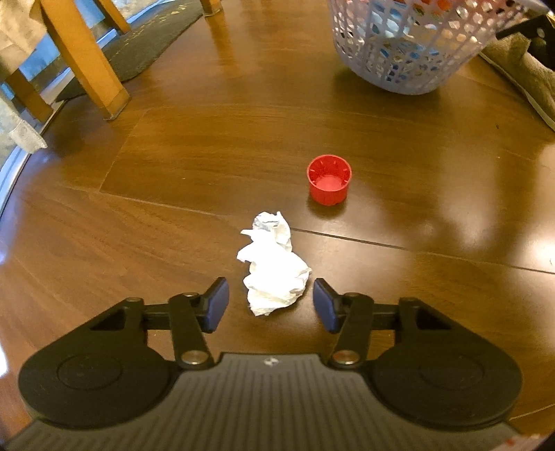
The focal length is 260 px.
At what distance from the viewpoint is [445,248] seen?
17.5cm

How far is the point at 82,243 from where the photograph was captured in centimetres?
24.6

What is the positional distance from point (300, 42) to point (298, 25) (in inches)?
3.25

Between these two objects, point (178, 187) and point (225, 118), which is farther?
point (225, 118)

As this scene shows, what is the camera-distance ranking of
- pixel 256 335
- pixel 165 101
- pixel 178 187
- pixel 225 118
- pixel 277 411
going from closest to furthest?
pixel 277 411 < pixel 256 335 < pixel 178 187 < pixel 225 118 < pixel 165 101

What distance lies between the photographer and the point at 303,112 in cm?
26.1

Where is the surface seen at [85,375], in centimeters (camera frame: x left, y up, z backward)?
(4.5, -3.7, -4.3)

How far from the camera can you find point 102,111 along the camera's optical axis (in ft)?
1.064

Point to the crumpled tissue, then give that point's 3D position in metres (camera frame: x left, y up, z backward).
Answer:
(274,269), at (-0.002, -0.030, -0.164)

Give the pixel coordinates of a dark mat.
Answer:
(146, 49)

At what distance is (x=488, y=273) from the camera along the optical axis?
0.517 ft

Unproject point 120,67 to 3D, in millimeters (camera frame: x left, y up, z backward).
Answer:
(342, 350, -440)

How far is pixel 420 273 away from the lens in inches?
6.79

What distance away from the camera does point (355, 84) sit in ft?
0.890

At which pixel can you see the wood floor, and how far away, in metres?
(173,226), 0.230 metres

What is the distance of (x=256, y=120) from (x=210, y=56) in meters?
0.208

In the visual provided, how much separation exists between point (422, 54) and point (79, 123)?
547mm

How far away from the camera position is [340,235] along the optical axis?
198mm

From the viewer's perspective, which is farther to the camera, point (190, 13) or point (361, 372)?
point (190, 13)

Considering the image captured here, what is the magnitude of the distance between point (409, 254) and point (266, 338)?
12.4 cm
